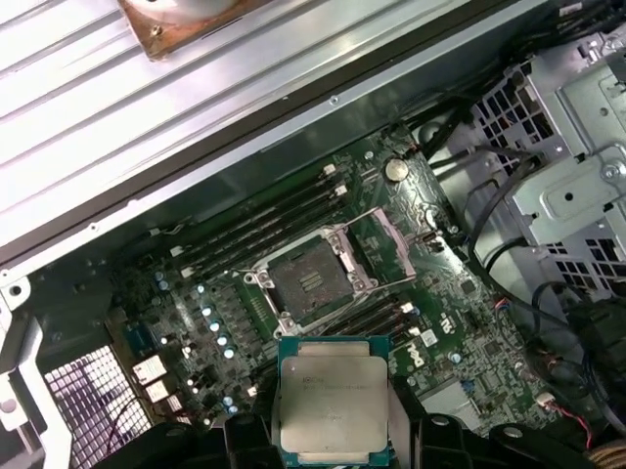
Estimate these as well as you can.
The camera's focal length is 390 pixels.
Query: Less than 6 in between the lens and the spot at pixel (239,326)?
(A) Yes (B) No
Result: B
Query: Of the spot at pixel (514,354) and the spot at pixel (303,453), which has the smaller depth?
(A) the spot at pixel (303,453) (B) the spot at pixel (514,354)
Result: A
Query: Estimate how far from the lens the spot at pixel (89,114) is.
(A) 14.4 in (B) 25.1 in (C) 8.2 in
Result: A
Query: Which one is closer to the lens, the spot at pixel (79,407) or the spot at pixel (38,357), in this image?
(A) the spot at pixel (38,357) (B) the spot at pixel (79,407)
Result: A
Query: Less than 20 in from the camera: is that where the spot at pixel (307,39) is?
(A) Yes (B) No
Result: A
Query: Could you work out the distance between the spot at pixel (239,326) and the spot at pixel (89,114)?
(A) 9.7 in (B) 15.6 in
Result: A
